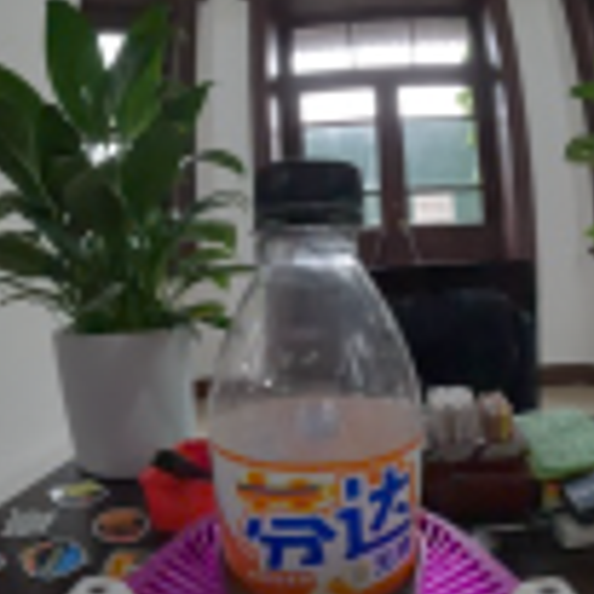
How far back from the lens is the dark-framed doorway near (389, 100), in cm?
327.9 centimeters
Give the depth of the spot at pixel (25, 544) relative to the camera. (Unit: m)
0.331 meters
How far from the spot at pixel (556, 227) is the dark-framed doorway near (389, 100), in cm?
142.2 centimeters
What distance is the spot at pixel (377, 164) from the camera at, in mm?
3345 millimeters
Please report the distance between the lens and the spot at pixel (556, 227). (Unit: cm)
284.1 centimeters
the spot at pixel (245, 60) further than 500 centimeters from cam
Nope
